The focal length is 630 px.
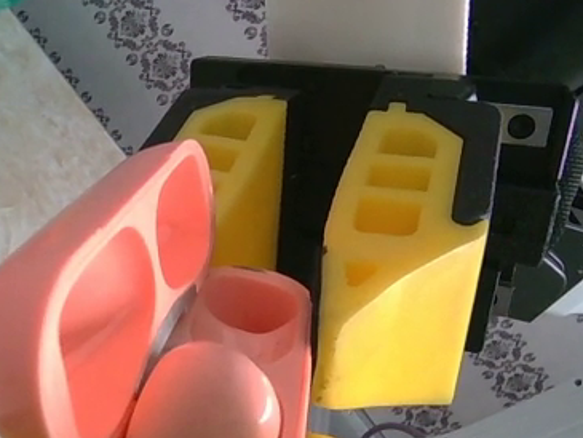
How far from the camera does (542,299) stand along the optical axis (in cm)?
27.3

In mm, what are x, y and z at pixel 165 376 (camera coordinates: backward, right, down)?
(-63, -13, 16)

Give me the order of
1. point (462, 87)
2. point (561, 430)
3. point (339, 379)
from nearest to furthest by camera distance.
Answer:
point (339, 379)
point (462, 87)
point (561, 430)

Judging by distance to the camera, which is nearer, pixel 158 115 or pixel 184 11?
pixel 184 11

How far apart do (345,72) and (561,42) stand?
0.09 meters

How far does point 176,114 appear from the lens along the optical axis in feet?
0.46

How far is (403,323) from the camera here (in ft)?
0.33

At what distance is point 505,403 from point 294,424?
0.86 m

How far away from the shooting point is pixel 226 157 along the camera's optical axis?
0.414ft

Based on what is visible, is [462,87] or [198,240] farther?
[462,87]

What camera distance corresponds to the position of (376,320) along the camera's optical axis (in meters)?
0.10

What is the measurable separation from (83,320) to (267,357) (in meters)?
0.03

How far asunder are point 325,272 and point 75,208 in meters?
0.04

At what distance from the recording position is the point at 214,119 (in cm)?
13.7

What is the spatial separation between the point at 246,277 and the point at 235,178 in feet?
0.09

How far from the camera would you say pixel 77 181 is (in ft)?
1.91

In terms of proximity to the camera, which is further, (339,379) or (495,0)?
(495,0)

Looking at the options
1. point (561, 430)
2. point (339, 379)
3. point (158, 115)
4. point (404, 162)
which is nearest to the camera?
point (339, 379)

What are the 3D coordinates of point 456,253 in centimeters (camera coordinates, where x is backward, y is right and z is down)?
(-10.3, 2.5, 0.5)

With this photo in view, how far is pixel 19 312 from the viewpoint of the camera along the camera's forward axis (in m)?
0.05

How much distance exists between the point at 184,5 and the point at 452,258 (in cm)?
66.3

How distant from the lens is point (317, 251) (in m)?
0.17

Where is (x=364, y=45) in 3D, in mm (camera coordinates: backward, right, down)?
(-164, 18, -44)
